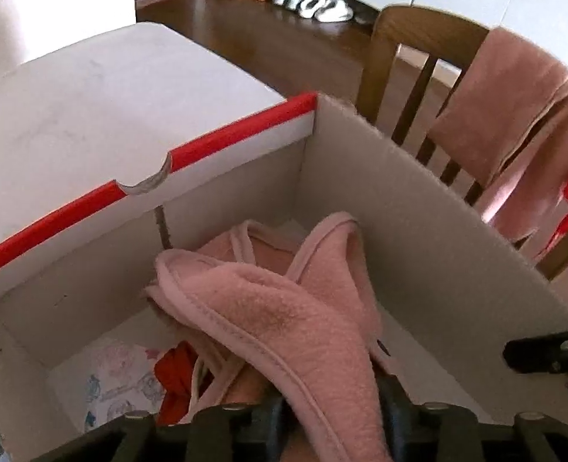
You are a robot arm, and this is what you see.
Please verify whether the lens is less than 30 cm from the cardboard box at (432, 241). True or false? true
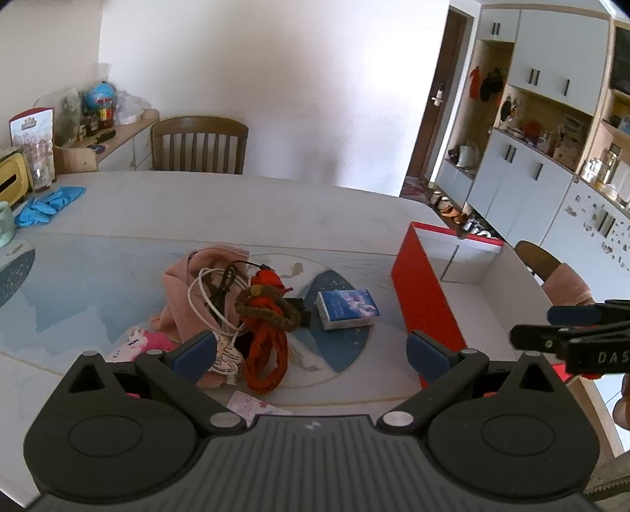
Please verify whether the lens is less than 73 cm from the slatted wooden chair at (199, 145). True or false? false
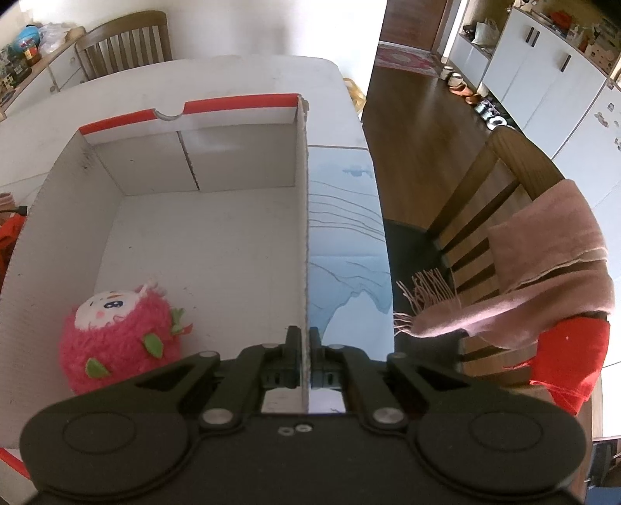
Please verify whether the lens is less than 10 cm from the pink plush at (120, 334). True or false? false
